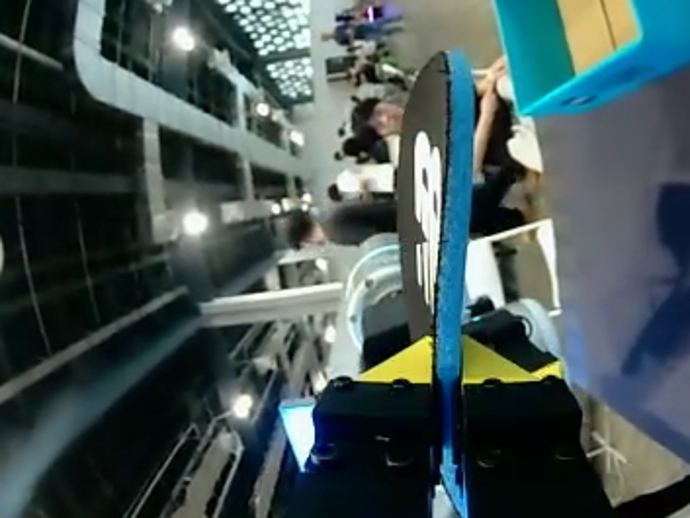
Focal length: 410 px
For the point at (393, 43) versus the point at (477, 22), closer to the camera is the point at (477, 22).
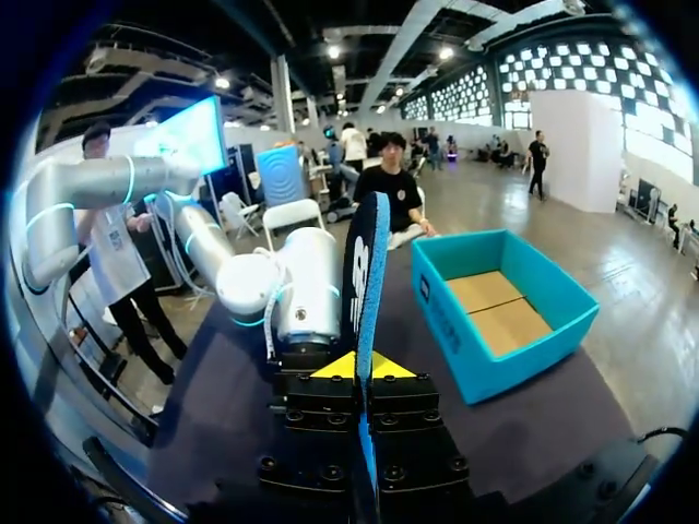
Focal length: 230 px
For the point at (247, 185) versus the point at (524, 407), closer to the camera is the point at (524, 407).
